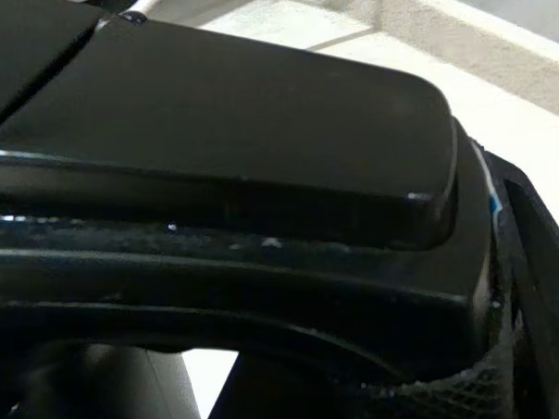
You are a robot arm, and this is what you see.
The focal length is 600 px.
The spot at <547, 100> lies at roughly 427 mm from the camera.
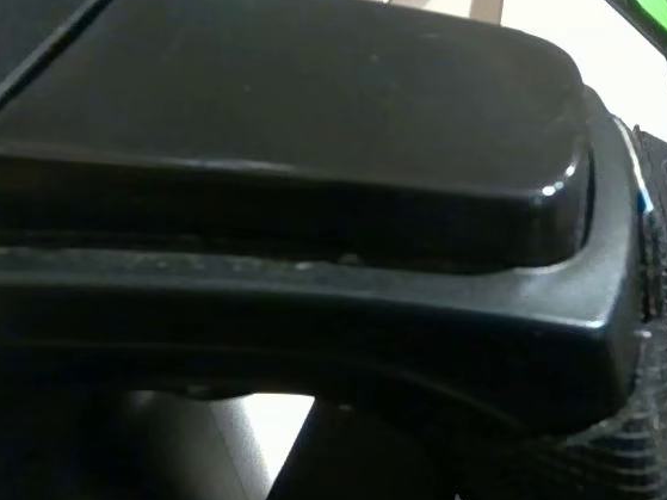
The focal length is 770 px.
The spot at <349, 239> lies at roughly 63 mm from the camera.
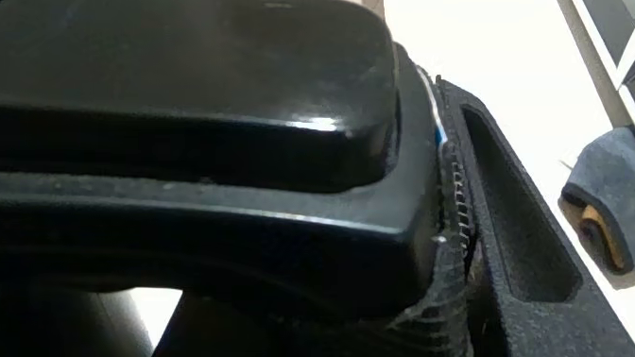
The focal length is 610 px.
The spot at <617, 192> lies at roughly 473 mm from the camera.
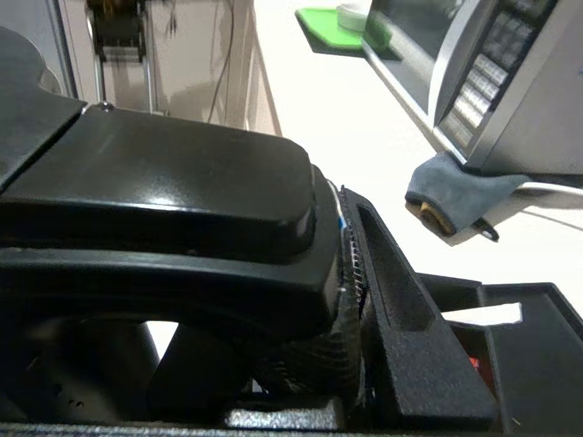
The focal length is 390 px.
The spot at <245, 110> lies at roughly 1419 mm from the camera.
